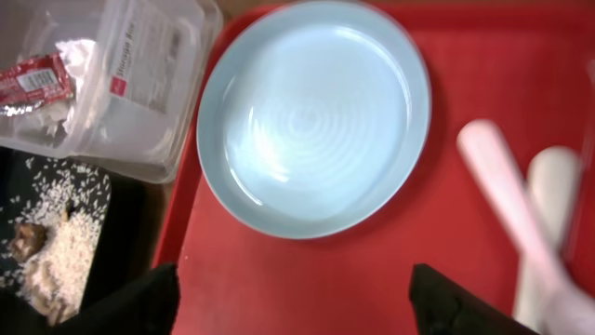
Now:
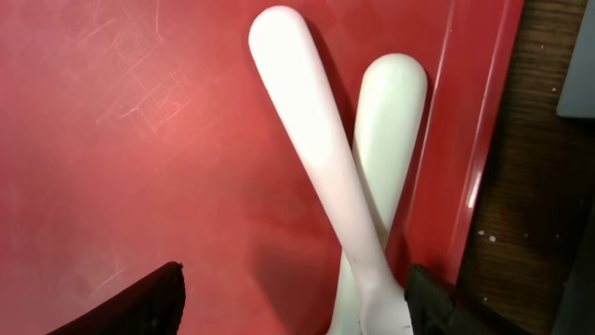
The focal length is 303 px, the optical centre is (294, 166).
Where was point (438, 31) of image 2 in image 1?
[585, 134]
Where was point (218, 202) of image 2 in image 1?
[431, 226]
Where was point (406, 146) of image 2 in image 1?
[568, 199]
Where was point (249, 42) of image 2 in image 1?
[460, 137]
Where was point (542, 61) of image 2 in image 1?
out of view
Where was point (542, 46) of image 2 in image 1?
out of view
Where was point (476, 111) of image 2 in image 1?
out of view
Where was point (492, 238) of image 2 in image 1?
out of view
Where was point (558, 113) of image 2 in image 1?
out of view
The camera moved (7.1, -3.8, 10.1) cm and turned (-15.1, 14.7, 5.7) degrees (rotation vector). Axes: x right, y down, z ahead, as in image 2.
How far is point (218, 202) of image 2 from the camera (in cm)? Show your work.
Match in image 1: (431, 226)
Lens distortion: small
Corrected for the turn = (431, 226) rotated by (15.1, -14.7, -5.7) degrees = (345, 135)
Parallax in x = 345 − 218 = 127 px
Pixels from centre = 345 − 294 = 51 px
Depth = (focal length × move right − pixels from centre × move ahead) ÷ parallax = (303 × 7.1 − 51 × 10.1) ÷ 127 = (2151.3 − 515.1) ÷ 127 = 1636.2 ÷ 127 = 12.9 cm
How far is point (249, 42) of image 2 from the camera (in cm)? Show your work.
Match in image 1: (460, 137)
Lens distortion: small
Corrected for the turn = (460, 137) rotated by (15.1, -14.7, -5.7) degrees = (369, 47)
Parallax in x = 369 − 249 = 120 px
Pixels from centre = 369 − 294 = 75 px
Depth = (focal length × move right − pixels from centre × move ahead) ÷ parallax = (303 × 7.1 − 75 × 10.1) ÷ 120 = (2151.3 − 757.5) ÷ 120 = 1393.8 ÷ 120 = 11.6 cm
